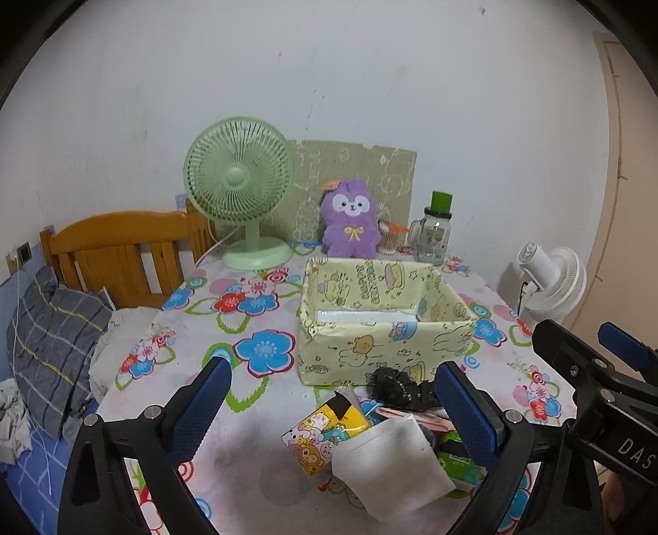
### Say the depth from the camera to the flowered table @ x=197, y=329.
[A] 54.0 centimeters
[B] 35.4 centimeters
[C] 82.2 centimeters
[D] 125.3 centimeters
[B] 35.4 centimeters

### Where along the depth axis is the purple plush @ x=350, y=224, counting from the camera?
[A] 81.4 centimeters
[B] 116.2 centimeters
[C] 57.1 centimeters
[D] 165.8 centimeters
[C] 57.1 centimeters

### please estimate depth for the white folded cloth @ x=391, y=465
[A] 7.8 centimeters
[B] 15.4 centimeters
[B] 15.4 centimeters

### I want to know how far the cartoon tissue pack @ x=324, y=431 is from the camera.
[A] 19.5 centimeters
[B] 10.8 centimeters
[A] 19.5 centimeters

